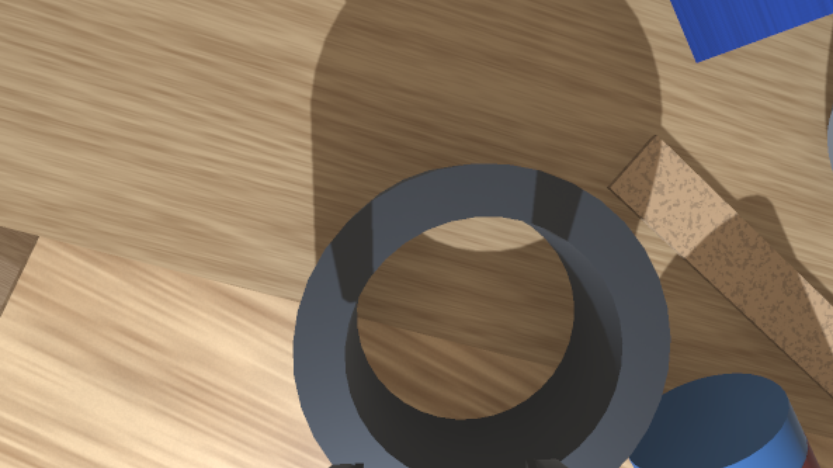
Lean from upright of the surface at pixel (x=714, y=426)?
0°.
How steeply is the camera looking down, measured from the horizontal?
84°.
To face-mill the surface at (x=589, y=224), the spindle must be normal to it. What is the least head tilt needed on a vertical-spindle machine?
0°.
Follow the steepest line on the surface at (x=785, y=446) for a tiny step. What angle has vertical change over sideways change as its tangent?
30°.
